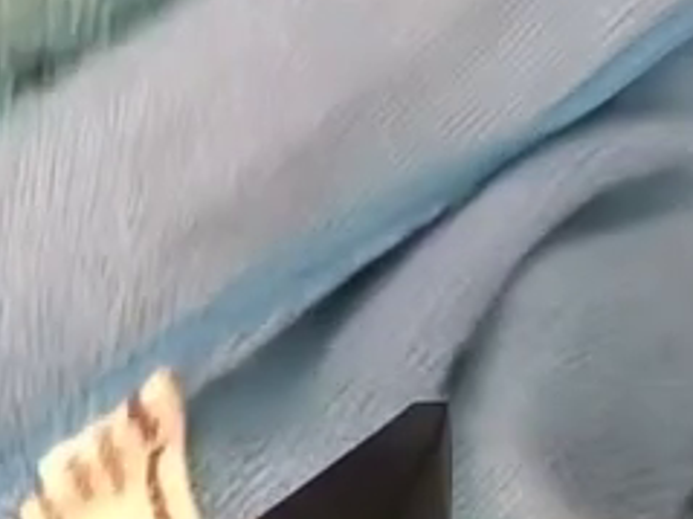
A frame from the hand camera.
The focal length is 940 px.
The point at (392, 140) has a depth from the camera of 0.13m.
The 3D distance between the point at (163, 236) and the point at (447, 7) comes to 0.05m.
In camera coordinates, the point at (163, 236) has a depth of 0.14m.
The point at (613, 42) appears at a camera distance of 0.12m.
The image puts the point at (10, 479) at a depth of 0.14m.
